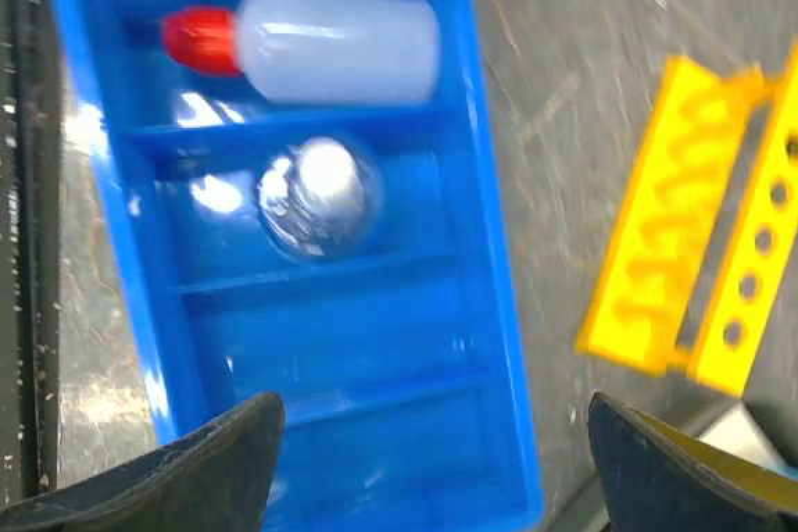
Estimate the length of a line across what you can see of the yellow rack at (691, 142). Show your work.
Actual size ≈ 23.3 cm
Opposite edges: (659, 373), (758, 68)
Size in pixels = √((758 − 659)² + (373 − 68)²) = 321 px
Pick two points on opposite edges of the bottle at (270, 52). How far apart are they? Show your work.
Actual size ≈ 14.9 cm
Opposite edges: (168, 52), (439, 52)
Size in pixels = 439 − 168 = 271 px
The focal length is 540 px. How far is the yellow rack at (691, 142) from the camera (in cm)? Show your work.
Depth = focal length × actual size / size in pixels = 540 × 23.3 / 321 = 39.2 cm
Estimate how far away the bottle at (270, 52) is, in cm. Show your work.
Depth = focal length × actual size / size in pixels = 540 × 14.9 / 271 = 29.7 cm
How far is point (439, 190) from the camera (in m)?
0.373
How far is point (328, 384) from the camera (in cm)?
36.6
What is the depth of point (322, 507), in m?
0.371
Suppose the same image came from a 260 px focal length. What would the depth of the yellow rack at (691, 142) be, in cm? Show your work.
Depth = focal length × actual size / size in pixels = 260 × 23.3 / 321 = 18.9 cm
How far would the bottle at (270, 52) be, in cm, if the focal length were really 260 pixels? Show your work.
Depth = focal length × actual size / size in pixels = 260 × 14.9 / 271 = 14.3 cm
